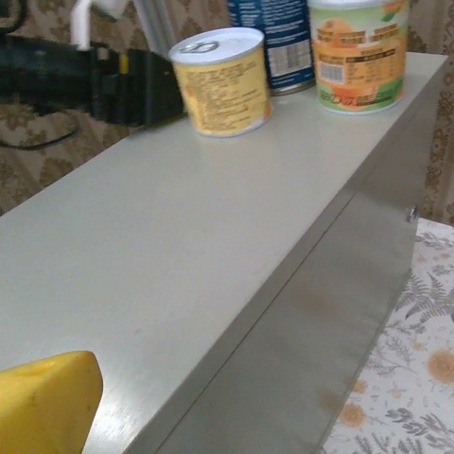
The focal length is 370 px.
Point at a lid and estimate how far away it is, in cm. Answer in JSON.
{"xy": [221, 44], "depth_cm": 28.8}
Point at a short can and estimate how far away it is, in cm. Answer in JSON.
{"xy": [359, 35], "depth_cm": 25.9}
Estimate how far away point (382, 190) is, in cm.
31.8
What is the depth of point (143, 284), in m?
0.200
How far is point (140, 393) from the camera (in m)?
0.155
